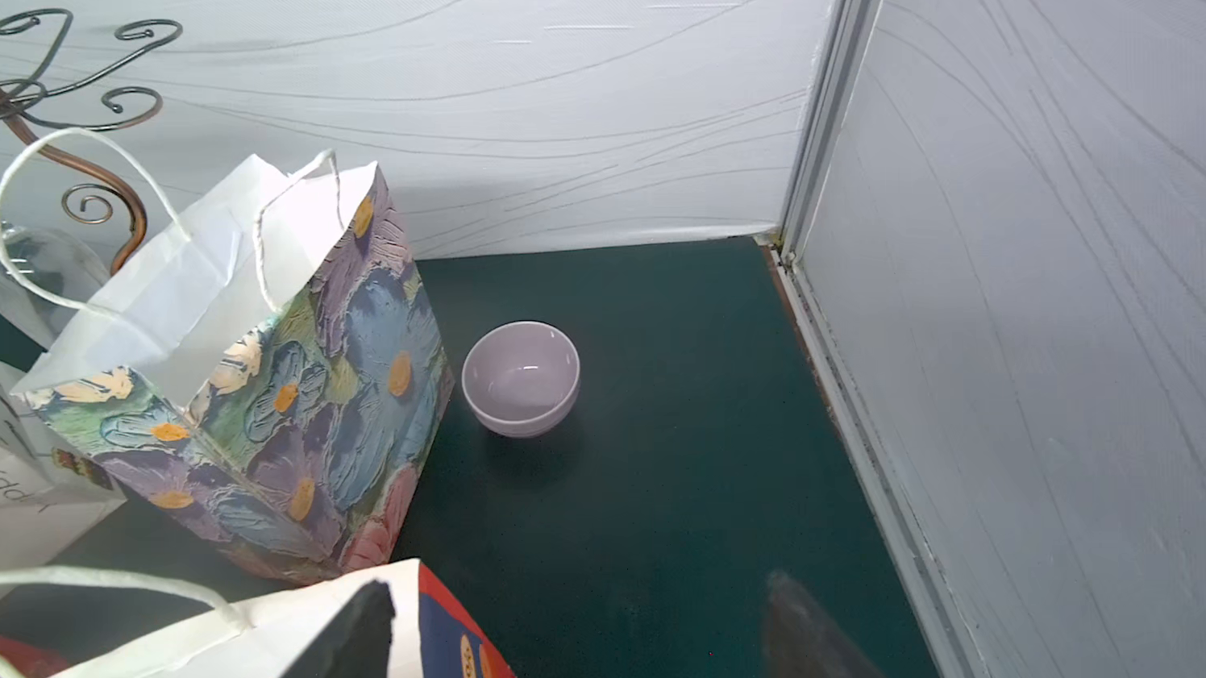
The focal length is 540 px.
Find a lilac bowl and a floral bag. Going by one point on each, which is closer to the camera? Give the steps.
Lilac bowl: pixel (519, 376), depth ≈ 57.5 cm
Floral bag: pixel (246, 368), depth ≈ 30.4 cm
Depths: 30.4 < 57.5
Answer: floral bag
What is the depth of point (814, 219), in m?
0.68
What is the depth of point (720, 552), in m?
0.47
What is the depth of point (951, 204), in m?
0.45
